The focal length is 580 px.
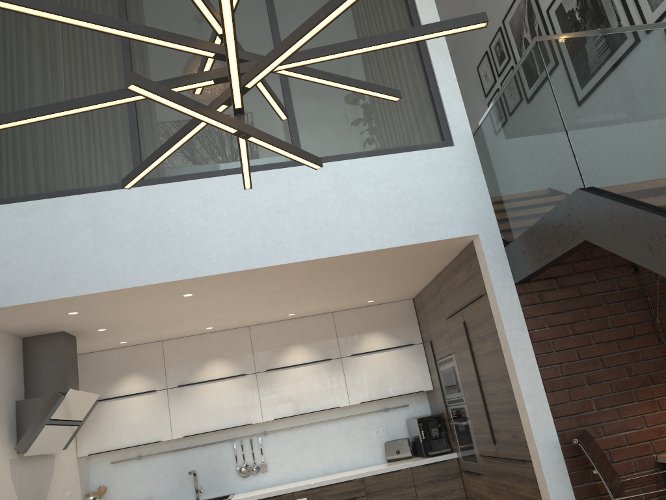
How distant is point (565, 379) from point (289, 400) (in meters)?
2.75

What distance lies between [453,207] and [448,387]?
298 cm

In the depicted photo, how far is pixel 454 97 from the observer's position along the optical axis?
4.41 metres

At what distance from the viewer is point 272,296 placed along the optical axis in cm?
476

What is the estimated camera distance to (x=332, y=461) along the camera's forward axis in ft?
19.1

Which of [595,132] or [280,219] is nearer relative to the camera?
[595,132]

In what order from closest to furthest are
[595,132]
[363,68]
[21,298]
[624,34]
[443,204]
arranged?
[624,34]
[595,132]
[21,298]
[443,204]
[363,68]

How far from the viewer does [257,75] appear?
127 centimetres

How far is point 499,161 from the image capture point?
4051 millimetres

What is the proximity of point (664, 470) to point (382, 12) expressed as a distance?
386 cm

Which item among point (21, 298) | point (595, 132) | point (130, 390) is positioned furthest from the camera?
point (130, 390)

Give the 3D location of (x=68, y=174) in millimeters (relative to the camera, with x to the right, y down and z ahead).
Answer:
(-1830, -524, 3991)

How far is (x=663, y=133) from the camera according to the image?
247 centimetres

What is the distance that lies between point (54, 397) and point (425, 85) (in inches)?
141

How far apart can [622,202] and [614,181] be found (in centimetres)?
14

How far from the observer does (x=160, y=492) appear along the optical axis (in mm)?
5582

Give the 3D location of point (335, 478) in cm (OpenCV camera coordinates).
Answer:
(2, 206, 520)

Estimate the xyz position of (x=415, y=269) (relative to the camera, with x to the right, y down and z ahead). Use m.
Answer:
(0.68, 0.16, 4.80)

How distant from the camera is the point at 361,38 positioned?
4.36ft

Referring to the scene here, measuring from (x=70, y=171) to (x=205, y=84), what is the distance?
306 cm

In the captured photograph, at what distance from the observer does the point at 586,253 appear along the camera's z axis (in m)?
4.13

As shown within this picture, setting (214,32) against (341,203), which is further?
(341,203)

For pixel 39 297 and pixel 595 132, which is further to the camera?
pixel 39 297
